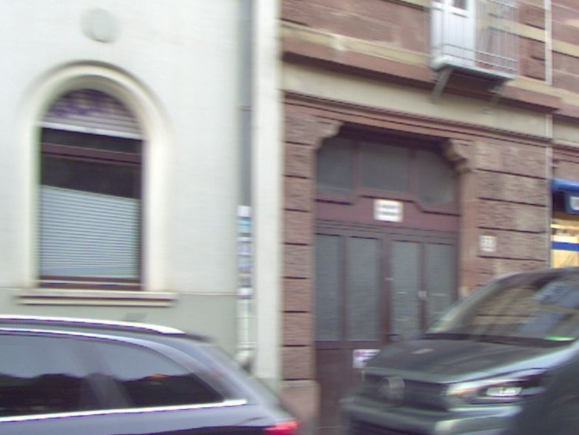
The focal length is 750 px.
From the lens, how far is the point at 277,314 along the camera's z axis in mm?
7996

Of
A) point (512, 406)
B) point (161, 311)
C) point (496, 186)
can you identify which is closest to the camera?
point (512, 406)

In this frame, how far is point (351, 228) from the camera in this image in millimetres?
8827

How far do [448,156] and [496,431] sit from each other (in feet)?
18.8

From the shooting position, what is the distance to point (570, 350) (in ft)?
15.4

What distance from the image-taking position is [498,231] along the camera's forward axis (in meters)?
9.62

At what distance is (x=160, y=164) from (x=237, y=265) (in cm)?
125

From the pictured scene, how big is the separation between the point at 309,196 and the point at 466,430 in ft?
15.0

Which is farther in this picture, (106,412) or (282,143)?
(282,143)

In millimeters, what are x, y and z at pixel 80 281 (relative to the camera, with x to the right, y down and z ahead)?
(-2071, 612, 7534)

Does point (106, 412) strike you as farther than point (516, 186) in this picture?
No

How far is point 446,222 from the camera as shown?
9509 mm

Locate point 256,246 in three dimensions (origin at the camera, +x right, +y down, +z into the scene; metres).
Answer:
(-0.34, 0.30, 7.93)

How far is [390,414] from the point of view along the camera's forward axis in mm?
4854

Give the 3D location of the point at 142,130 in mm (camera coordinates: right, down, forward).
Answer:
(-1488, -825, 7858)

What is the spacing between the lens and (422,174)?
1039 cm

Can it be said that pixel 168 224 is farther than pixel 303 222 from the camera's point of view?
No

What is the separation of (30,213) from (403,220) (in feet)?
14.0

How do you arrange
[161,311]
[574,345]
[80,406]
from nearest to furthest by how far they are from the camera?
[80,406]
[574,345]
[161,311]

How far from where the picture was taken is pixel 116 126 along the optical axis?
25.8ft

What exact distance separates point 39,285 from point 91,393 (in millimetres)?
3739

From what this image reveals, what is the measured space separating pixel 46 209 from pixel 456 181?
497cm

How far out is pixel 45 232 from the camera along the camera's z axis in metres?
7.50
